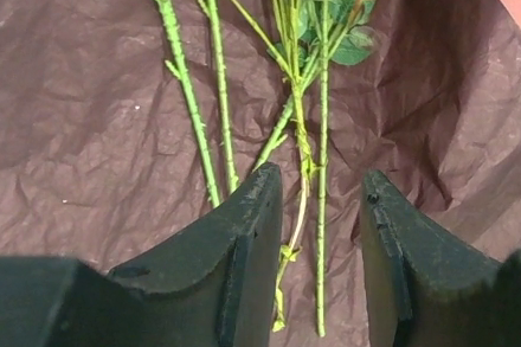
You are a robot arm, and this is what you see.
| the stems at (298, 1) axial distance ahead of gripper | 0.21m |
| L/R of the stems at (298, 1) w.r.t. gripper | left |
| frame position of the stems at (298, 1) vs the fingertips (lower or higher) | higher |
